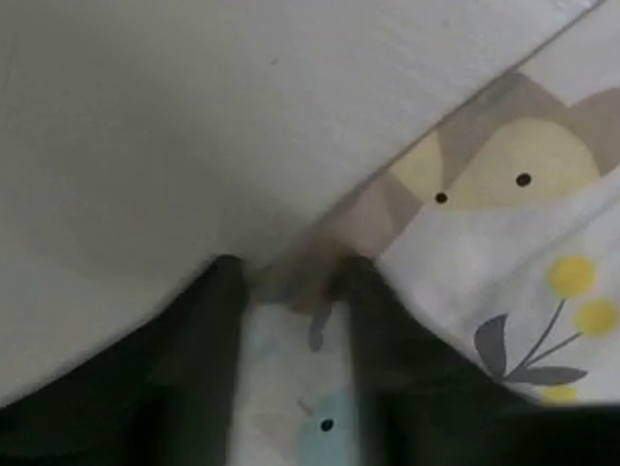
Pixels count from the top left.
(1) Quick one: depth of point (249, 51)?
Solution: 13.4 centimetres
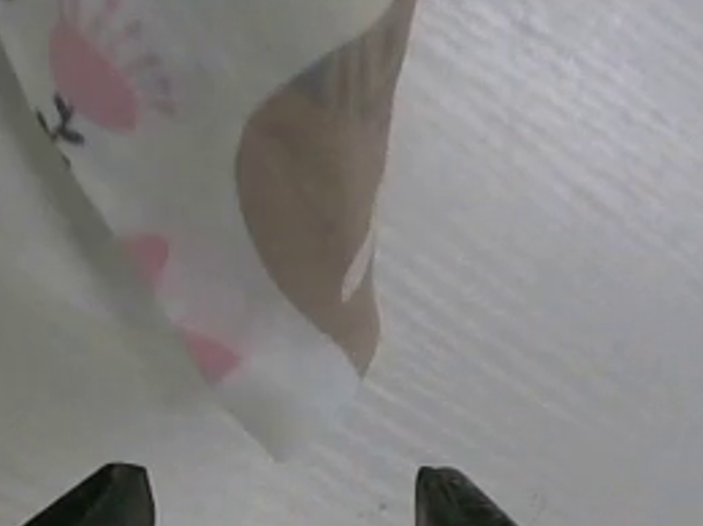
(2) Quick one: depth of point (221, 435)?
Solution: 19.0 centimetres
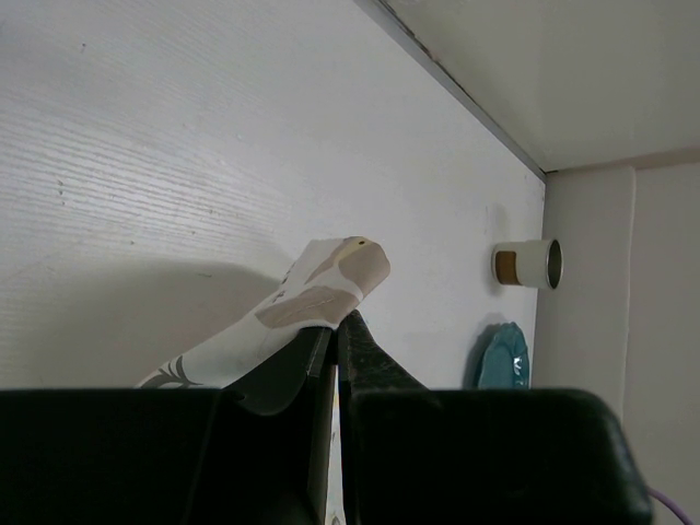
(3) Quick one: depth of point (396, 242)?
Solution: 45.3 centimetres
